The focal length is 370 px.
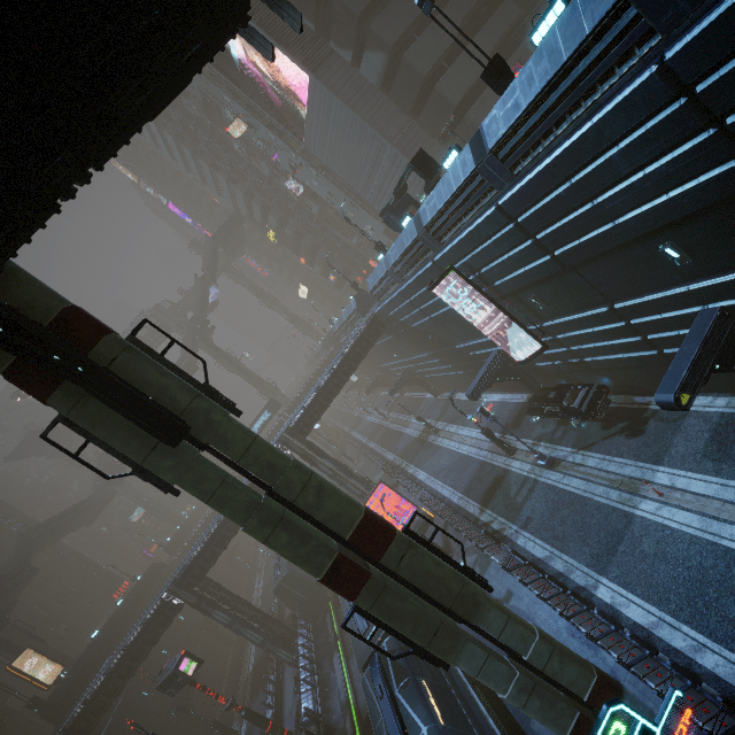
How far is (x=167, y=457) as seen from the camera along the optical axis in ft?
29.5

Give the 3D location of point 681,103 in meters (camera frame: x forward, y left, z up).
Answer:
(7.91, -6.76, 5.67)

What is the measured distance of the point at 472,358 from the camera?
1067 inches

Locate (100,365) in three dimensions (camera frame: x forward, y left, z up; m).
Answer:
(8.80, 6.40, 0.04)

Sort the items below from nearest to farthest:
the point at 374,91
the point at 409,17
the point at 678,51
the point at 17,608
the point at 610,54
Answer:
the point at 678,51 < the point at 610,54 < the point at 409,17 < the point at 374,91 < the point at 17,608

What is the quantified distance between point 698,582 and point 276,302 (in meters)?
77.6

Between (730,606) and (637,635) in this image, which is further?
(637,635)

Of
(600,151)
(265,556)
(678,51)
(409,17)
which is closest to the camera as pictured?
(678,51)

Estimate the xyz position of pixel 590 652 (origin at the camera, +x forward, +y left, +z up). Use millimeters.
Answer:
(12852, -7811, -9980)

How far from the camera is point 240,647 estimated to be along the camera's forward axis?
141 ft

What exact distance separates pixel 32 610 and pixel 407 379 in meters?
53.7

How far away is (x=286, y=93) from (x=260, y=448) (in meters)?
41.8

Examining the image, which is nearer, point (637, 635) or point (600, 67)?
point (600, 67)

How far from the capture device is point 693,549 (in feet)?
40.3

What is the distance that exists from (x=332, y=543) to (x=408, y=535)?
2.17m

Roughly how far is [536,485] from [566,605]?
6823 mm

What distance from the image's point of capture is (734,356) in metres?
11.3

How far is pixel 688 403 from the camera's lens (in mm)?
10805

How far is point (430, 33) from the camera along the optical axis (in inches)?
1055

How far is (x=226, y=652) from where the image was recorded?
4481cm

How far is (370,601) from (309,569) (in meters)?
1.91

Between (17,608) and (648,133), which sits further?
(17,608)

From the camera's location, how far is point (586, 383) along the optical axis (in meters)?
20.5
